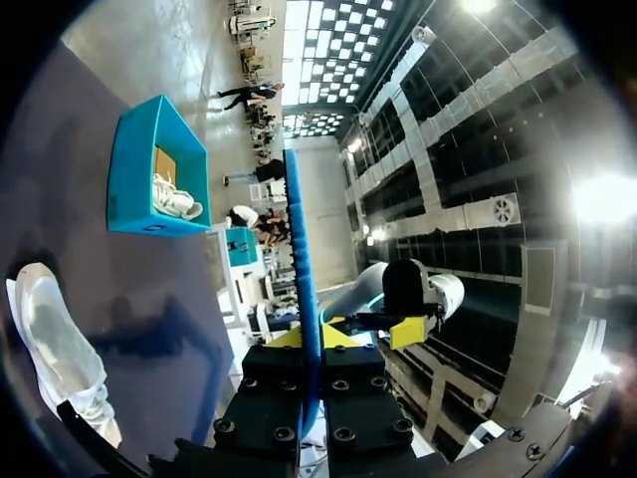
(1) In this photo, does the spot at pixel (314, 321) lie less than 60 mm from the point the shot was taken from?
a) No
b) Yes
Solution: a
(2) Let me know the depth of the spot at pixel (349, 116).
a) 8626 mm
b) 5807 mm
c) 12812 mm
d) 19031 mm
Solution: a
(3) Under 100 mm from the camera, the spot at pixel (375, 321)?
a) Yes
b) No
Solution: b
(4) Which is further into the scene, the spot at pixel (198, 406) or the spot at pixel (488, 192)?
a) the spot at pixel (488, 192)
b) the spot at pixel (198, 406)
Solution: a
(5) Is distance camera to the spot at pixel (373, 403) smaller than 40 mm?
a) Yes
b) No
Solution: b
